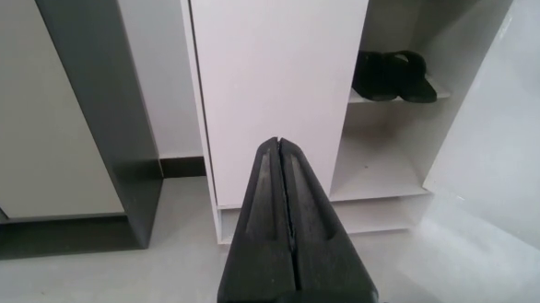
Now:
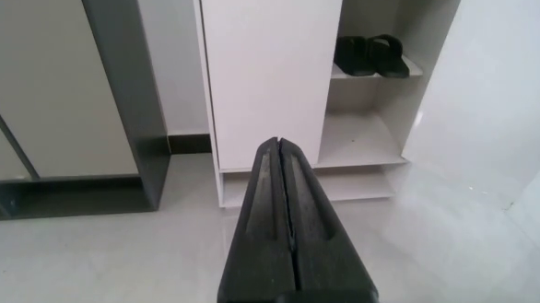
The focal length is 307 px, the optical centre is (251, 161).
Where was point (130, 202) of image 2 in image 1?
[115, 240]
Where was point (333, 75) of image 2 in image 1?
[350, 99]
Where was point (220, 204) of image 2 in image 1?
[219, 241]
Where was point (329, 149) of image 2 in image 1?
[342, 180]
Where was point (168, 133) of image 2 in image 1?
[159, 155]
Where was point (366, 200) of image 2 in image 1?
[381, 232]
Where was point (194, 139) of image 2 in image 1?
[188, 162]
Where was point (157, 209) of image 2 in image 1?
[146, 246]
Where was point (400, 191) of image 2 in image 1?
[419, 221]
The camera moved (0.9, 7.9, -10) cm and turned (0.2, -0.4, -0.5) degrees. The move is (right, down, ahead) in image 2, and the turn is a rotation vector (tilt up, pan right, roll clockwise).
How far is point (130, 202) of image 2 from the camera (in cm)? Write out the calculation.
Same point in image 1: (115, 240)
Lens distortion: small
With the camera's turn undone = (115, 240) rotated by (-0.2, 0.4, 0.5) degrees = (117, 240)
Disparity in y = 240 - 202 = 38 px
Pixels from centre = 240 - 161 = 79 px
Depth = (focal length · move down - pixels from centre · move ahead) / disparity = (307 · 7.9 - 79 · (-10)) / 38 = (2425.3 - (-790)) / 38 = 3215.3 / 38 = 84.6 cm
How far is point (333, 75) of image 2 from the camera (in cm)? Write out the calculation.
Same point in image 1: (350, 99)
Lens distortion: small
With the camera's turn undone = (350, 99) rotated by (-0.2, 0.4, 0.5) degrees = (353, 101)
Disparity in y = 101 - 75 = 26 px
Pixels from centre = 101 - 161 = -60 px
Depth = (focal length · move down - pixels from centre · move ahead) / disparity = (307 · 7.9 - (-60) · (-10)) / 26 = (2425.3 - 600) / 26 = 1825.3 / 26 = 70.2 cm
